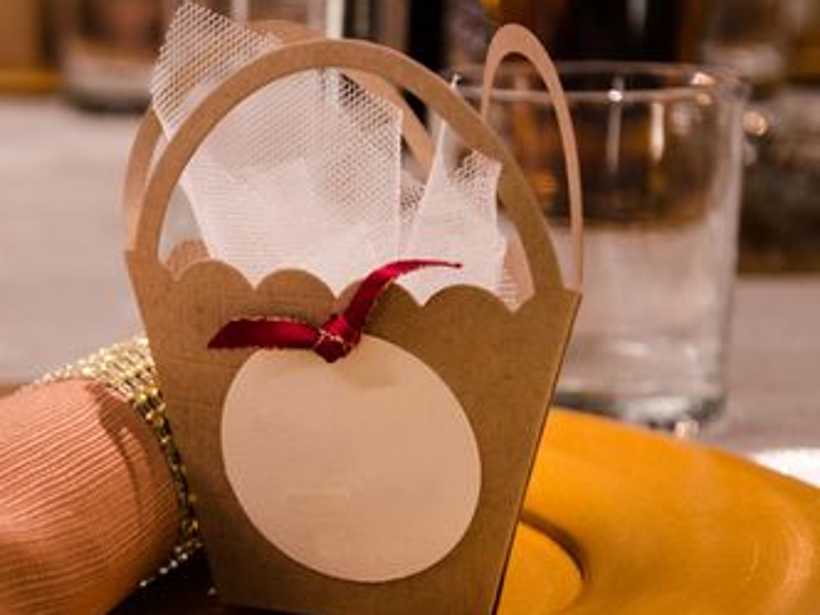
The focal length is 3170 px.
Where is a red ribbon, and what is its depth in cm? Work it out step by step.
Pixel: (332, 329)
Opposite edges: (211, 347), (458, 267)
Apparent span = √((458 - 211)² + (347 - 267)²) = 260 px
Actual span ≈ 5.4 cm
Depth = focal length · actual span / apparent span = 3170 · 5.4 / 260 = 65.8 cm
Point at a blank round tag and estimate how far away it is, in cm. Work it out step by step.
Pixel: (351, 460)
Opposite edges: (228, 391), (470, 522)
Apparent span = √((470 - 228)² + (522 - 391)²) = 275 px
Actual span ≈ 5.8 cm
Depth = focal length · actual span / apparent span = 3170 · 5.8 / 275 = 66.9 cm
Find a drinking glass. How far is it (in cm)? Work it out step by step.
Pixel: (640, 225)
Opposite edges: (611, 62), (673, 428)
Apparent span = √((673 - 611)² + (428 - 62)²) = 371 px
Actual span ≈ 10.7 cm
Depth = focal length · actual span / apparent span = 3170 · 10.7 / 371 = 91.4 cm
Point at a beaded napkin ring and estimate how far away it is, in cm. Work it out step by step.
Pixel: (149, 406)
Opposite edges: (109, 347), (196, 552)
Apparent span = √((196 - 109)² + (552 - 347)²) = 223 px
Actual span ≈ 4.9 cm
Depth = focal length · actual span / apparent span = 3170 · 4.9 / 223 = 69.7 cm
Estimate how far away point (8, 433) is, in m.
0.649
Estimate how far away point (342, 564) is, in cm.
66.9
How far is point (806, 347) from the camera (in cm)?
104.7
